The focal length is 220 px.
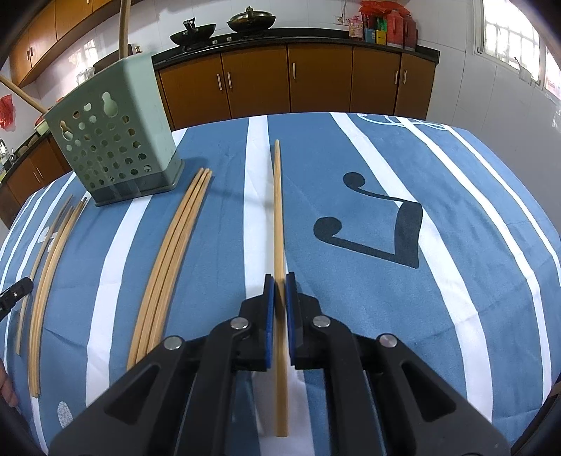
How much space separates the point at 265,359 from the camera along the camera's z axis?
6.0cm

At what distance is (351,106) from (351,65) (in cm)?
30.2

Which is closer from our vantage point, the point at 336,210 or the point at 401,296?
the point at 401,296

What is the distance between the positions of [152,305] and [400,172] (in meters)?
0.256

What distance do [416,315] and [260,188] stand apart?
0.161 m

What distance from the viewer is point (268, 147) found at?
24.0cm

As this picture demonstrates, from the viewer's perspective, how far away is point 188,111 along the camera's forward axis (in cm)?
109.3

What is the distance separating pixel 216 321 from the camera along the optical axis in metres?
0.116

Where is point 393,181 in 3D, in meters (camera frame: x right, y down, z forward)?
(0.116, -0.049, 0.193)

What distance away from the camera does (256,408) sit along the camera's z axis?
0.272 ft

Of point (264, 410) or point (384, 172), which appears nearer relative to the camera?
point (264, 410)

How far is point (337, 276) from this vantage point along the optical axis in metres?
0.132

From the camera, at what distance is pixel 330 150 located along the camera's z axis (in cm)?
23.2

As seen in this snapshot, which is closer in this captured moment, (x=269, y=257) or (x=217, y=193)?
(x=269, y=257)

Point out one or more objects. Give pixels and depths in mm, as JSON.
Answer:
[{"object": "holder", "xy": [112, 140], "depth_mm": 145}]

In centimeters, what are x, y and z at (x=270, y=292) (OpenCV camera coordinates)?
(-0.4, 3.0, 10.0)

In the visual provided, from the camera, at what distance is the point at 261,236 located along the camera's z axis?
156 mm

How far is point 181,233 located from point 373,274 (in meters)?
0.142
